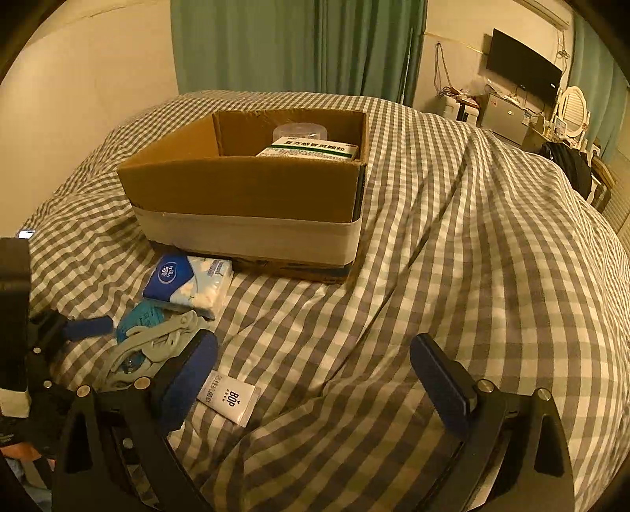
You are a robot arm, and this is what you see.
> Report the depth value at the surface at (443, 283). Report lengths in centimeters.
17.8
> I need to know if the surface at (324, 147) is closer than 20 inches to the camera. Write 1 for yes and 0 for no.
1
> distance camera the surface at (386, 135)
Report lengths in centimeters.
41.6
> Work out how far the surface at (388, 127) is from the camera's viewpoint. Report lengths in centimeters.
43.6
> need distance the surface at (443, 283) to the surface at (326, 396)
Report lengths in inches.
4.9
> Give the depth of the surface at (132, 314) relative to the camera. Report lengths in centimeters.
17.4
